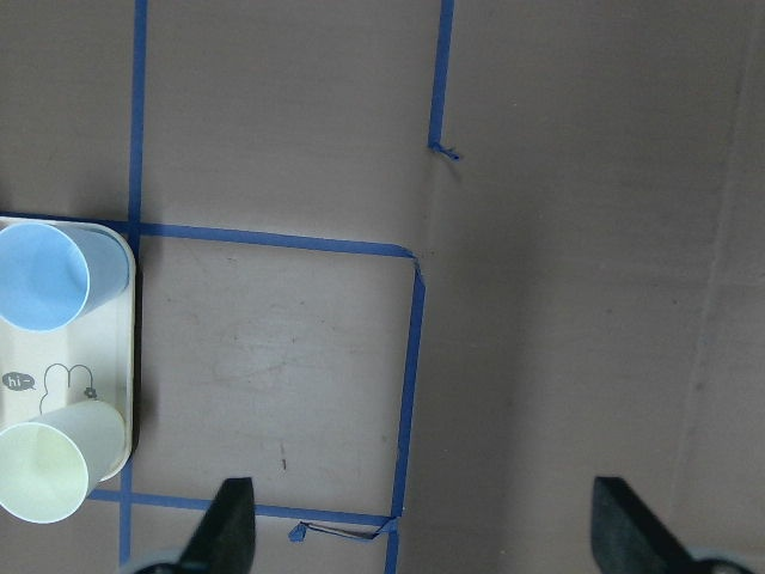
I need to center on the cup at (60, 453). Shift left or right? left
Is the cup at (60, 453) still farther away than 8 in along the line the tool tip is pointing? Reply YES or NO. YES.
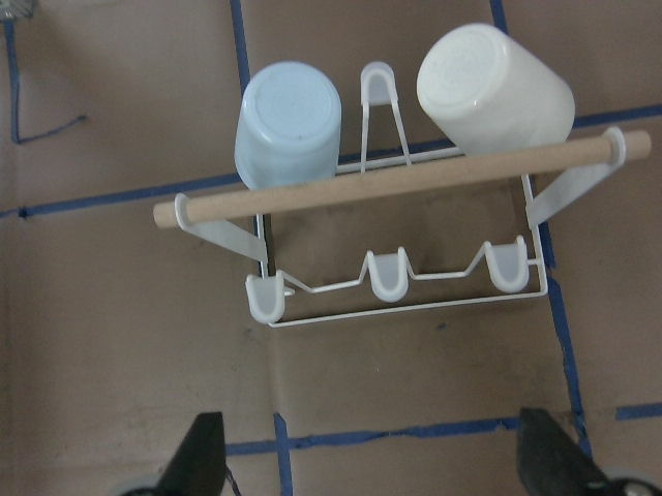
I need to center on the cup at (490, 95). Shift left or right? right
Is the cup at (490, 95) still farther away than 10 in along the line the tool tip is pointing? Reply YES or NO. NO.
